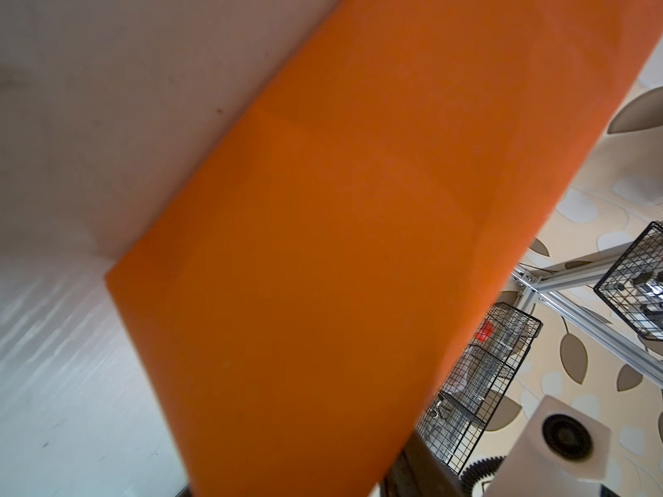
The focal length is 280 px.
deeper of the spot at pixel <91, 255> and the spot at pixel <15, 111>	spot at pixel <91, 255>
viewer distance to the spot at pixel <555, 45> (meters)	0.08
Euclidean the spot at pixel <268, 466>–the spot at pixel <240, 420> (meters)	0.01
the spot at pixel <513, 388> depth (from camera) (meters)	0.73
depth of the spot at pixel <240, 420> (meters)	0.06
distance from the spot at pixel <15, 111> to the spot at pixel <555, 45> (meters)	0.12
